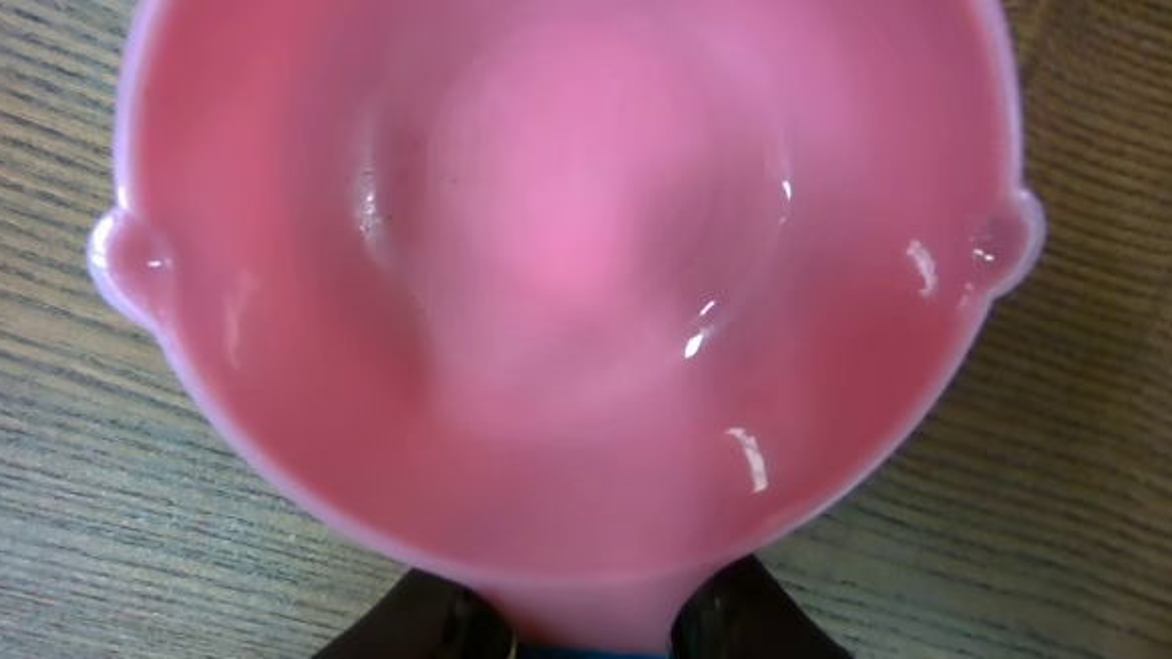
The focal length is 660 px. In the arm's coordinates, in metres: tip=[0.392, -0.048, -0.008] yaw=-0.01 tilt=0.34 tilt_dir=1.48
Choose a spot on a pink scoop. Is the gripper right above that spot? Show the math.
Pink scoop: at (567, 236)
Spot straight below the gripper: (596, 530)
Offset right in the image ≈ -0.004 m
Offset up in the image ≈ 0.043 m
Image right, in the arm's axes = (cos(yaw), sin(yaw)) = (cos(-0.01), sin(-0.01)) = (1.000, -0.010)
Image up, in the arm's axes = (-sin(yaw), cos(yaw)) = (0.010, 1.000)
Move = offset right × image right + offset up × image up = -0.004 × (1.000, -0.010) + 0.043 × (0.010, 1.000) = (-0.004, 0.043) m
Goal = tip + move = (0.392, -0.048) + (-0.004, 0.043) = (0.388, -0.005) m
Distance to move = √((-0.004)² + 0.043²) = 0.043 m
Lined up (within 0.02 m)? 0.043 ≥ 0.02, so no
